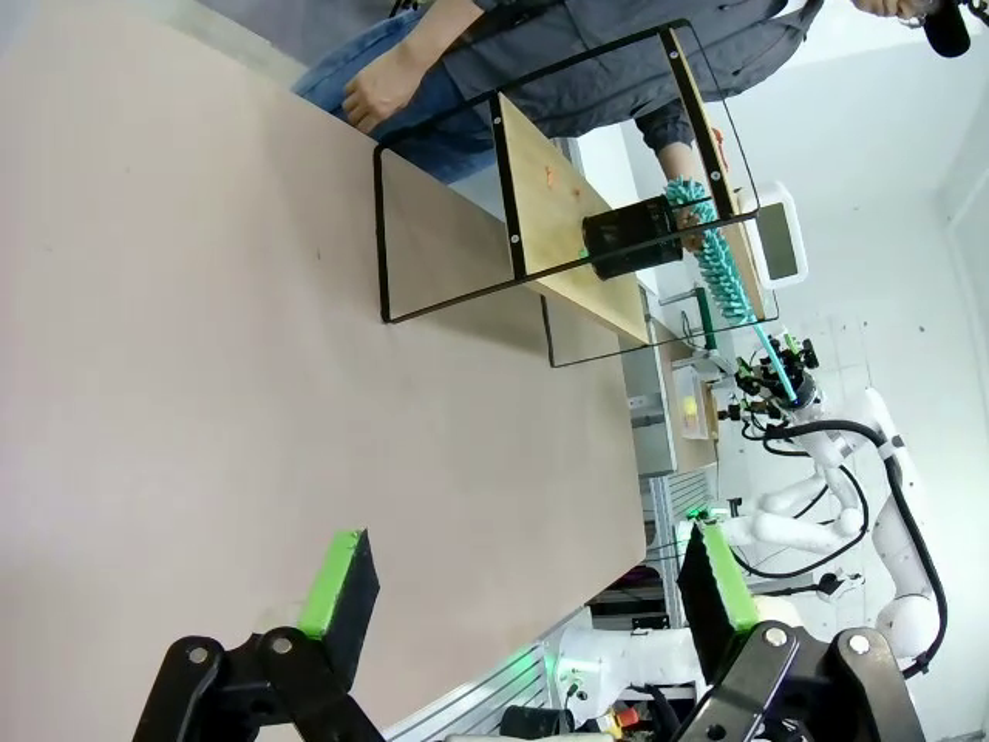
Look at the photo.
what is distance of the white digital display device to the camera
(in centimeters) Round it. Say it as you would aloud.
sixty-two centimetres
